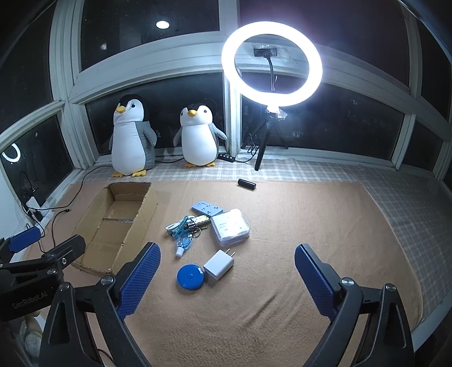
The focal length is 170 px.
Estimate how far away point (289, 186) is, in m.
0.50
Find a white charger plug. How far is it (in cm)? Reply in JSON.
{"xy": [218, 264], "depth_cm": 29.4}
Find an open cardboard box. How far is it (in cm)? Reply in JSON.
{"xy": [112, 223], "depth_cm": 38.9}
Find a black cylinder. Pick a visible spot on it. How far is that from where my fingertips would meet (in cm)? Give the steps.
Where the fingertips would meet: at (228, 243), depth: about 12.9 cm
Black cylinder: at (246, 183), depth: about 49.2 cm
Ahead = object depth - fingertip depth = 49.2 - 12.9 = 36.3 cm
Right of the fingertips: about 5.4 cm
Down from the fingertips: about -7.0 cm
Straight-line distance = sqrt(ahead^2 + right^2 + down^2) = sqrt(36.3^2 + 5.4^2 + (-7.0)^2) = 37.4 cm
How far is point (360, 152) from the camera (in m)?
0.63
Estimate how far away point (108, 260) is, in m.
0.30
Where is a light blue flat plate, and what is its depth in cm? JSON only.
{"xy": [207, 209], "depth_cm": 41.3}
